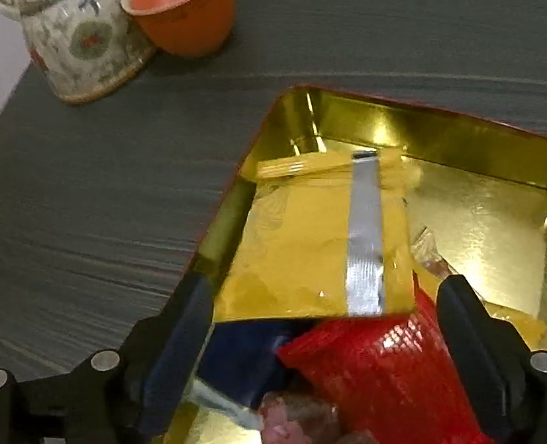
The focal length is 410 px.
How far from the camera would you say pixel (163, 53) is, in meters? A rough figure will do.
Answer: ~0.33 m
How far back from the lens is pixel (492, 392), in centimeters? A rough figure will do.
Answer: ~7 cm
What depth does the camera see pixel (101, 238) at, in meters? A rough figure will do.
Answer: ~0.26 m
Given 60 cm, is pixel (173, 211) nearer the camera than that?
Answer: yes
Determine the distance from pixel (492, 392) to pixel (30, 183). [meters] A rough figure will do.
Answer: ~0.35 m
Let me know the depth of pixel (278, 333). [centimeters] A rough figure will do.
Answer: ~17 cm
